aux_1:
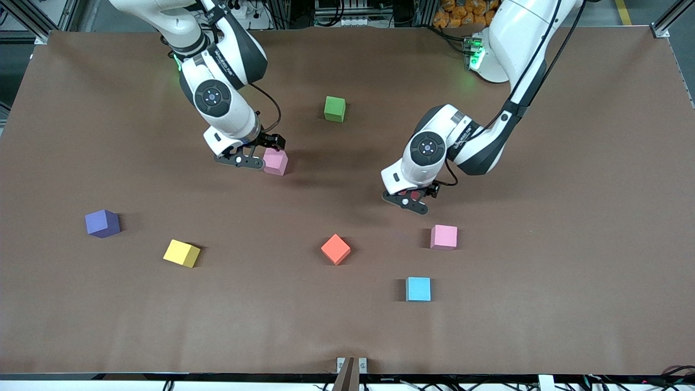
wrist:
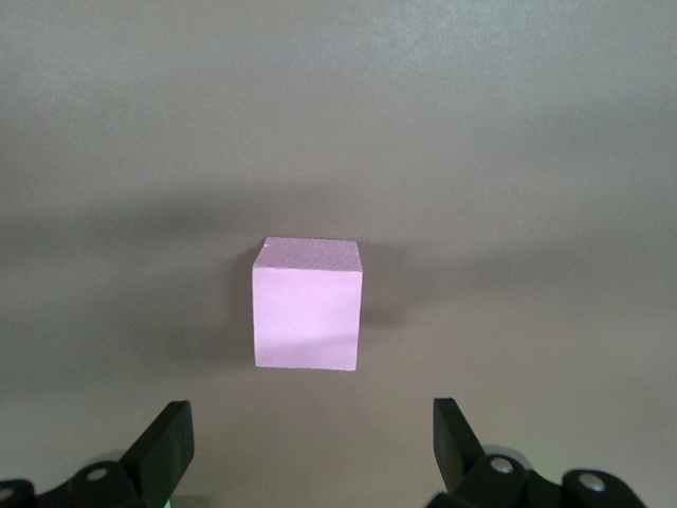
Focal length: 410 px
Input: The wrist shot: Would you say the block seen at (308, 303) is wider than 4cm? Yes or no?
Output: yes
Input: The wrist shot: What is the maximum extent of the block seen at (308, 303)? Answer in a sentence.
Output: Measured end to end, the block seen at (308, 303) is approximately 7.9cm.
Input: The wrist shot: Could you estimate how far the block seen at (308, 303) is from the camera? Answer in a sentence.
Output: The camera is separated from the block seen at (308, 303) by 21.3cm.
